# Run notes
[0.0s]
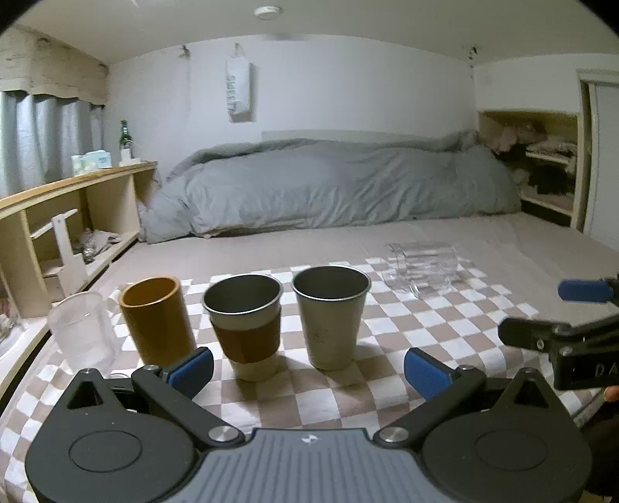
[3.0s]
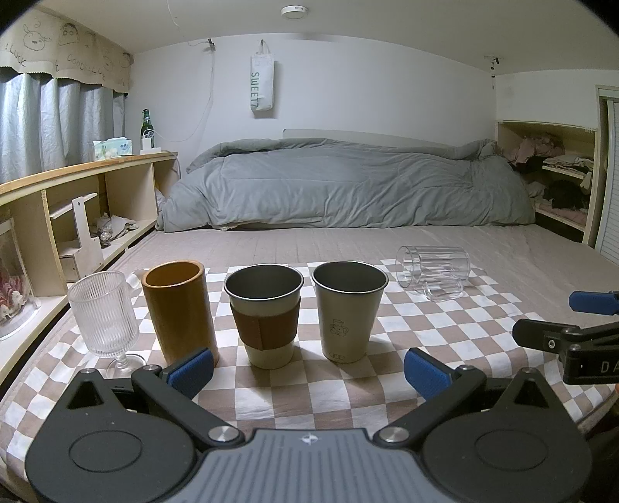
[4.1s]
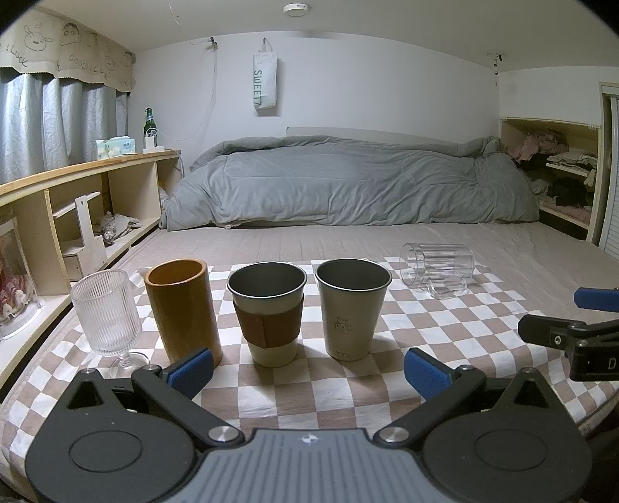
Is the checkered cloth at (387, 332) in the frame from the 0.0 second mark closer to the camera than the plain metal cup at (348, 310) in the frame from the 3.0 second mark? no
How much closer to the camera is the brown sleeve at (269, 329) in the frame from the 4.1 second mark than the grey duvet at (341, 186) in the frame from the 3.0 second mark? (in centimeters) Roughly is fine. 86 cm
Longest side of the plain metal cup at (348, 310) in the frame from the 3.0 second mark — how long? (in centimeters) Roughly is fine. 12 cm
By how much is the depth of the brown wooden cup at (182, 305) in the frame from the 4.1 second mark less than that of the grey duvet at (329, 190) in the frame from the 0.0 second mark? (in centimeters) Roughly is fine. 88 cm
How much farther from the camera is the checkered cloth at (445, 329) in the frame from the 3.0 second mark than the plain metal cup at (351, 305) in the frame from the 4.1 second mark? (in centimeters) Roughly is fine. 10 cm
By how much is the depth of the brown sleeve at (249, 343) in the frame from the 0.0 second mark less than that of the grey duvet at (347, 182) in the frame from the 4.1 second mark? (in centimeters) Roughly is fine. 87 cm
